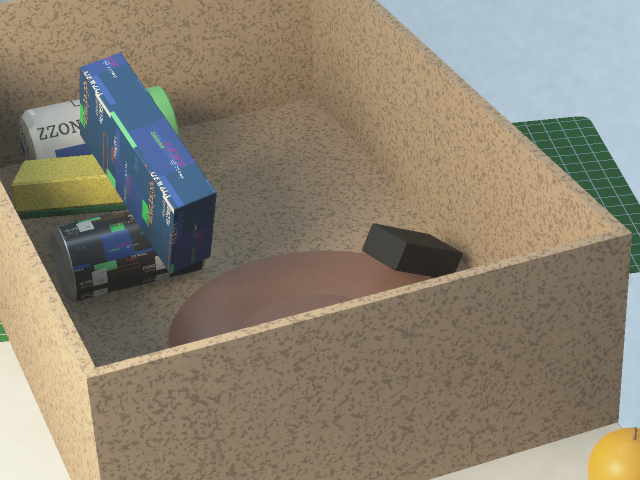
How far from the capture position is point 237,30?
66.20 inches

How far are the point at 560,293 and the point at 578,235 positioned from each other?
2.95 inches

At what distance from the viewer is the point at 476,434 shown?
4.069 ft

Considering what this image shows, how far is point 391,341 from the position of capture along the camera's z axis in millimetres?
1164

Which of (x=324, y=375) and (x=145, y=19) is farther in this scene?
(x=145, y=19)

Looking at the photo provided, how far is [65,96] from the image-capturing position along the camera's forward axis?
5.394 feet

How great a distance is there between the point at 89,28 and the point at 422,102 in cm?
34.7

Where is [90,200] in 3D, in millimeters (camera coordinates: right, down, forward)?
(-198, -34, 1466)

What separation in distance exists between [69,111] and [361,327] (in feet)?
1.71

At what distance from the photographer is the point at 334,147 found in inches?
65.54

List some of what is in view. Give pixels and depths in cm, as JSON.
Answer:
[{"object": "sponge", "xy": [63, 188], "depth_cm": 146.2}]

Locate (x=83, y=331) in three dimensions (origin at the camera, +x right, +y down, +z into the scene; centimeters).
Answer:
(-19.7, 7.6, 141.5)

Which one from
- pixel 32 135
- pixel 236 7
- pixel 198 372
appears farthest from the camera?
pixel 236 7

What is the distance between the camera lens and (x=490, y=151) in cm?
137.5

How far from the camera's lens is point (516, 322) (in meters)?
1.20

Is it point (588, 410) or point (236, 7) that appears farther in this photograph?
point (236, 7)

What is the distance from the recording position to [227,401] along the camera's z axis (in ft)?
3.72

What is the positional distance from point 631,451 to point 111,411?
14.20 inches
